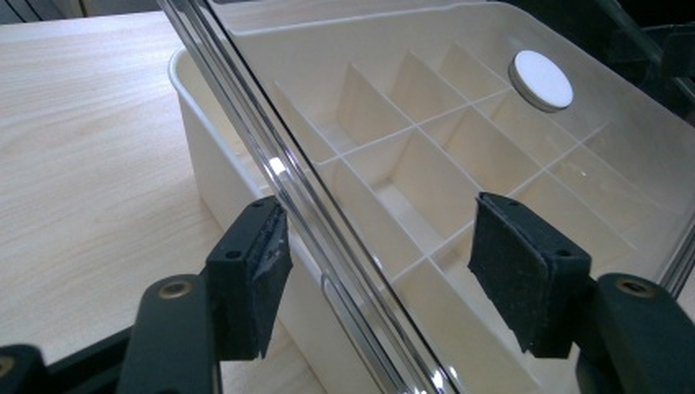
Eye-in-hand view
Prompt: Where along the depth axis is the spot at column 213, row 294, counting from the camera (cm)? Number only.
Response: 6.9

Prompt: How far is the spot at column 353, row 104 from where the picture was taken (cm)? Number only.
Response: 23.9

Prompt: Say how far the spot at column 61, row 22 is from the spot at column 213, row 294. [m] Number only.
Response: 0.292

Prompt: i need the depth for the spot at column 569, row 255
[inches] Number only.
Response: 2.7

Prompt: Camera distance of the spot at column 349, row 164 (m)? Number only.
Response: 0.175

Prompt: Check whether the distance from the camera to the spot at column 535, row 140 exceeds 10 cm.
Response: yes

